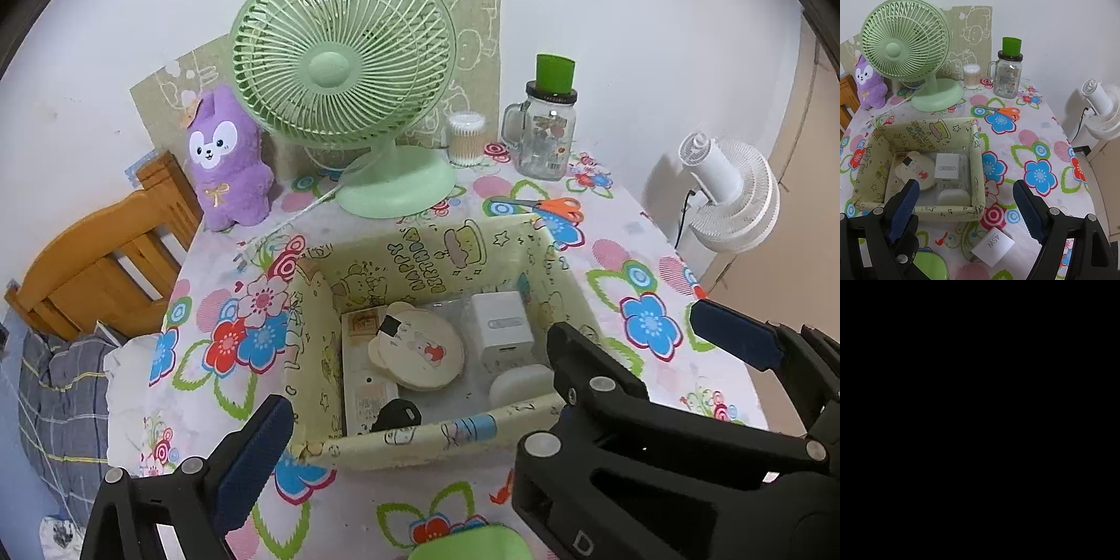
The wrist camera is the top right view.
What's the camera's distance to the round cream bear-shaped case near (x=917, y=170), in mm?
Approximately 262 mm
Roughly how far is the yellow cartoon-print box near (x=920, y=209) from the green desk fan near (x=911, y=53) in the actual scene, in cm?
Approximately 27.1 cm
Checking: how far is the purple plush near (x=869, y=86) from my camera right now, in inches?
Approximately 15.0 in
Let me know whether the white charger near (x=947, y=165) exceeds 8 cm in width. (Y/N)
N
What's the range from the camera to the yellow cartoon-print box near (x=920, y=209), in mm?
Approximately 154 mm
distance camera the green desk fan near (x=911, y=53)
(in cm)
Approximately 22.8 cm
